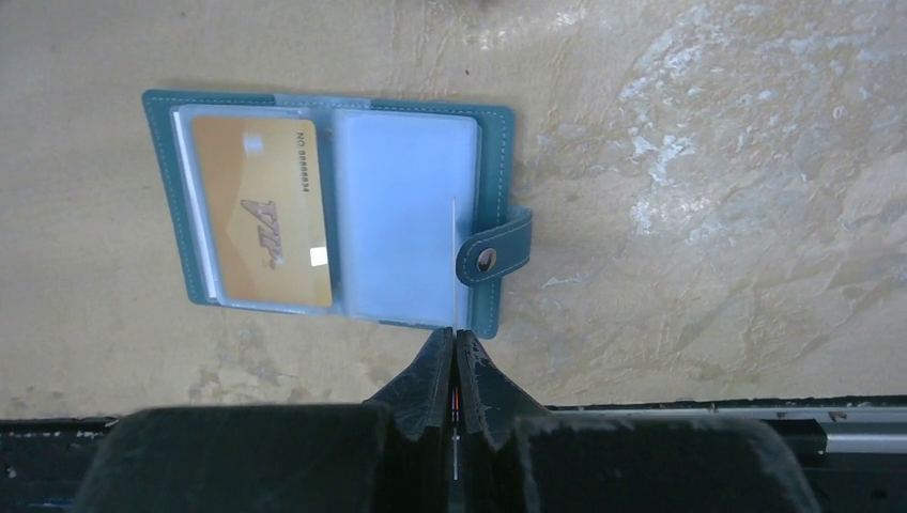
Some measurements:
What's the card holder at <426, 234>'s width?
=> 9.8 cm
